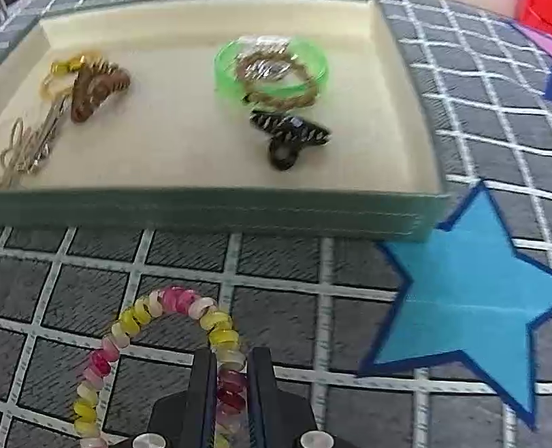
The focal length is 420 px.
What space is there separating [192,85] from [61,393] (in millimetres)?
204

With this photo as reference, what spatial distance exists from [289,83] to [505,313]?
17.3 cm

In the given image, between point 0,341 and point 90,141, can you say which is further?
point 90,141

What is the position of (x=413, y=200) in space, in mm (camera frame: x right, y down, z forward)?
(58, -10, 171)

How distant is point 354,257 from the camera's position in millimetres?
191

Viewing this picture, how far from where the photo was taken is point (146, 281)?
0.597 feet

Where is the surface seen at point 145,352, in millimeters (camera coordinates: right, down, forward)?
(-54, 53, 162)

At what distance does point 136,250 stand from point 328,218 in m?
0.091

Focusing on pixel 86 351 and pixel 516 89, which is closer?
pixel 86 351

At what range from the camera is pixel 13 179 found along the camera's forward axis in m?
0.217

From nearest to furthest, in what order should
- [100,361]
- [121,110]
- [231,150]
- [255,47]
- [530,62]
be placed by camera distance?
[100,361] → [231,150] → [121,110] → [255,47] → [530,62]

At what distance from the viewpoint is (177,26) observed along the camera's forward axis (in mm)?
305

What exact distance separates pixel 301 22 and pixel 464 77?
133 mm

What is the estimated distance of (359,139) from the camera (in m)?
0.237

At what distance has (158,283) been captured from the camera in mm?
182

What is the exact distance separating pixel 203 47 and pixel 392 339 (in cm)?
24.3

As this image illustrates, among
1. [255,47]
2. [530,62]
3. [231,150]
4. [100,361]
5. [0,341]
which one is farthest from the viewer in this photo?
[530,62]

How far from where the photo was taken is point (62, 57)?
0.302 metres

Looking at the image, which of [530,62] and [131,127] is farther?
[530,62]

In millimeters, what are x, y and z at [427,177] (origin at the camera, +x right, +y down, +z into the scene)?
(75, -23, 197)

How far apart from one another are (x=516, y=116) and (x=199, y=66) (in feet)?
0.758

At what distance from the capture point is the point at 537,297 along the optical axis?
0.180m

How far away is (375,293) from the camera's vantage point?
0.593 ft
